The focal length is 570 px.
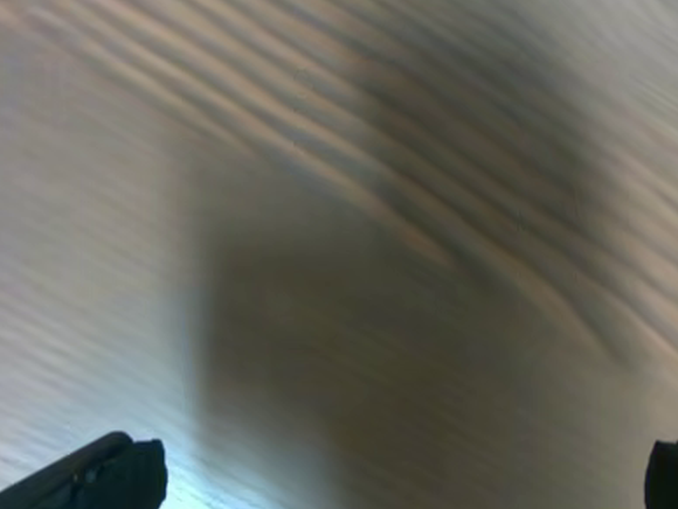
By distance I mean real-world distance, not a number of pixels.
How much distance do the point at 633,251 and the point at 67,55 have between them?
204 millimetres

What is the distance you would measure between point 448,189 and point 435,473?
0.311ft

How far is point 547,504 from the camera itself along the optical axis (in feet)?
0.590

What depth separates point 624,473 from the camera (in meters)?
0.184

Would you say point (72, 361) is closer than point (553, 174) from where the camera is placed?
Yes

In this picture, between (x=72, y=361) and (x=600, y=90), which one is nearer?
(x=72, y=361)

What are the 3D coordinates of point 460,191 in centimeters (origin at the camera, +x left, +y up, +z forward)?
(-4.3, 2.2, 19.6)

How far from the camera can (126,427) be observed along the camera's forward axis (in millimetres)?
174

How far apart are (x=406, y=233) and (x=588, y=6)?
120mm

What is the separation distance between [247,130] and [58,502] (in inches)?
5.52

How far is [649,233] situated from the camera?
0.200 meters

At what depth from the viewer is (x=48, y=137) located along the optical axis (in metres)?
0.187

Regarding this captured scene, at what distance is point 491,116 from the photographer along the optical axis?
202 mm

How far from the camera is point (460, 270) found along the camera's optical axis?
191 millimetres

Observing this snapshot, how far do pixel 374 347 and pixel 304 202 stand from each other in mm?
53

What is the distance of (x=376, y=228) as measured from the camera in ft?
0.627

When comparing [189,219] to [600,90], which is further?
[600,90]

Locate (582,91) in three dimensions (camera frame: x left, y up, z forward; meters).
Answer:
(-0.093, 0.062, 0.208)

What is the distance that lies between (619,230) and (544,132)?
0.046 metres

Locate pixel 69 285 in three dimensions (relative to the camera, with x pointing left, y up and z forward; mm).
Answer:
(80, -9, 180)

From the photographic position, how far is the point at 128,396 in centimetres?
17.6
